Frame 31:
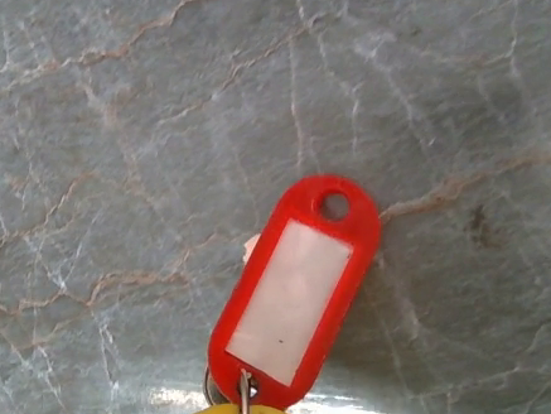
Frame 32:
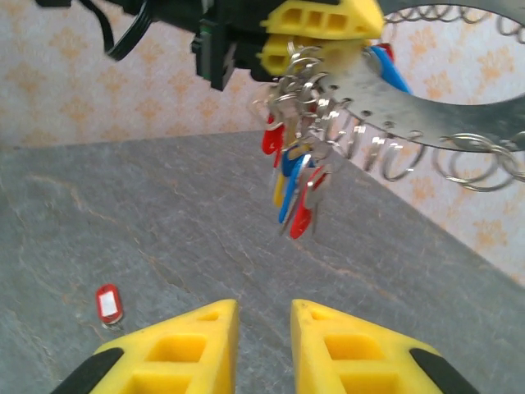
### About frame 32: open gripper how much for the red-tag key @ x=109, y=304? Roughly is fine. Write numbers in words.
two centimetres

